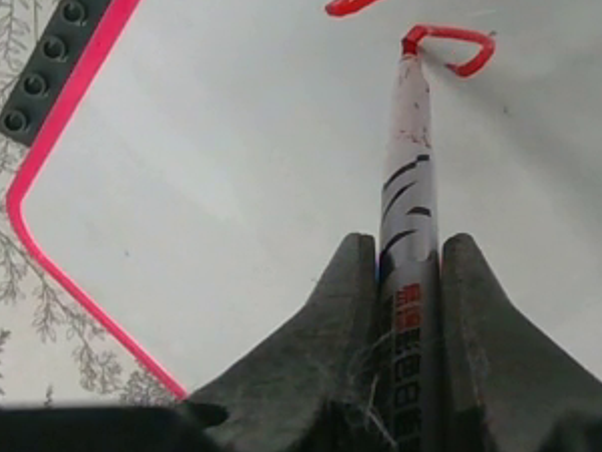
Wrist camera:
### Which object, the spot at pixel (x=510, y=45) or the spot at pixel (x=261, y=378), has more distance to the camera?
The spot at pixel (x=510, y=45) is more distant.

### I want to know how far the spot at pixel (x=462, y=129) is from the camera.
19.7 centimetres from the camera.

### Of the spot at pixel (x=135, y=368) and the spot at pixel (x=225, y=396), which sits deeper in the scene?
I'd go with the spot at pixel (x=135, y=368).

### Say the depth of the spot at pixel (x=516, y=344).
Depth: 9.2 centimetres.

### How far does the spot at pixel (x=261, y=378) sit from the spot at pixel (x=135, y=368)?
30.1 centimetres or so.

### How far away from the viewer does the spot at pixel (x=492, y=350) sit?
9.0 centimetres or so.

